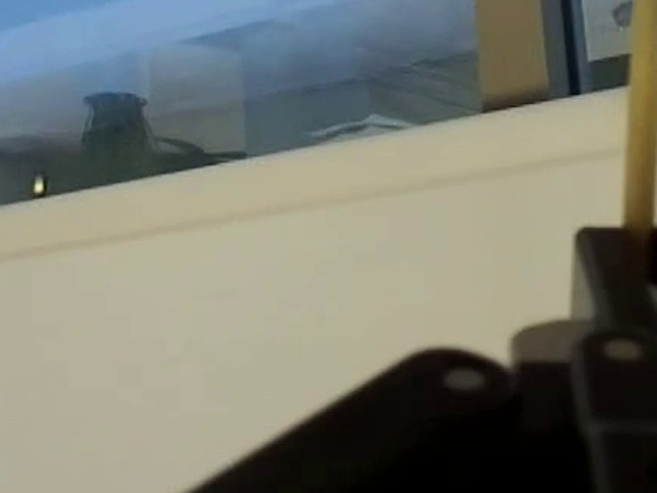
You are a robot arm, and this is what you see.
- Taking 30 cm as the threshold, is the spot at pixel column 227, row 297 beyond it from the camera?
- yes
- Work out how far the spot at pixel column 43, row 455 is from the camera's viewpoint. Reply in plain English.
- Roughly 80.0 cm.
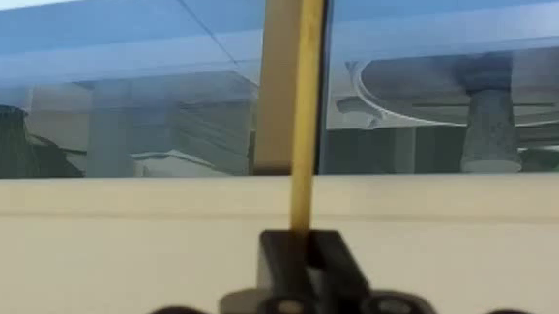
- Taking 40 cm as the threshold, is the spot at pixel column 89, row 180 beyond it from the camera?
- yes
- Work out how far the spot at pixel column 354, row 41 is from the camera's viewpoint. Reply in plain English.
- Roughly 84.4 cm.
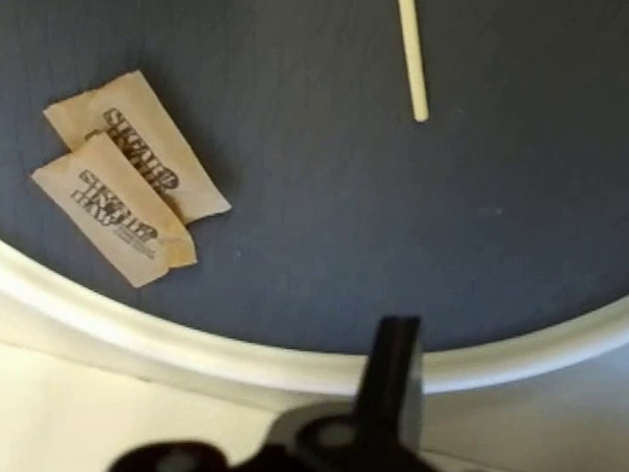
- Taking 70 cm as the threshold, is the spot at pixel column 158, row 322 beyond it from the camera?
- no
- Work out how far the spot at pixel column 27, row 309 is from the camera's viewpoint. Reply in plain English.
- Roughly 46.2 cm.
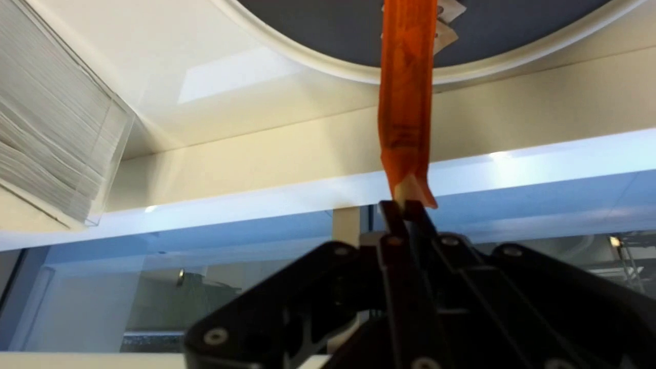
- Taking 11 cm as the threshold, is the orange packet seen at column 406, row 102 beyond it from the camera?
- yes
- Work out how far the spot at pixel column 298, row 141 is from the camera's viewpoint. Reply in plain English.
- Roughly 53.1 cm.
